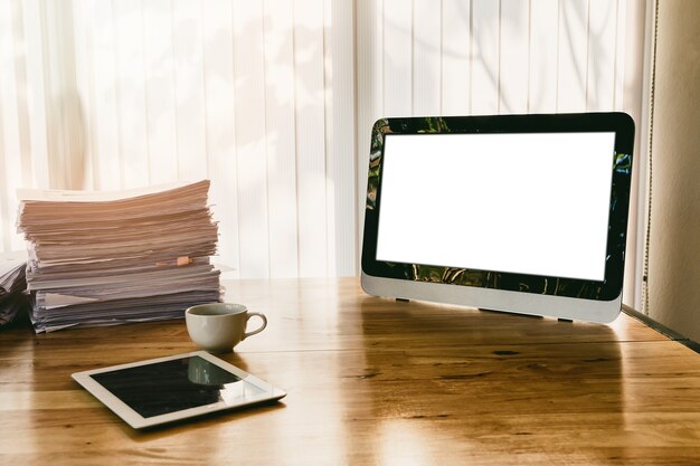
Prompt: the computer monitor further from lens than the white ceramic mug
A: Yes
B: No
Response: A

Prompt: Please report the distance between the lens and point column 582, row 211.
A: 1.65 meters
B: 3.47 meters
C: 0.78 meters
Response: A

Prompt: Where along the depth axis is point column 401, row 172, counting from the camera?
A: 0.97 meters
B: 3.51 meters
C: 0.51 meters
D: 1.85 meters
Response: D

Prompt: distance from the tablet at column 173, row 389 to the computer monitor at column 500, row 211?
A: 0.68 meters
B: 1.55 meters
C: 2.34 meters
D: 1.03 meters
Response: A

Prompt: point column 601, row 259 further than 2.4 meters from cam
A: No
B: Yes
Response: A

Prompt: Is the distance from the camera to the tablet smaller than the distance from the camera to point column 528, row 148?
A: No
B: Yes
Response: B

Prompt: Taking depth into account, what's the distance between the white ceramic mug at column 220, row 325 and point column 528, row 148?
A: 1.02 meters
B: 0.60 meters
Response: B

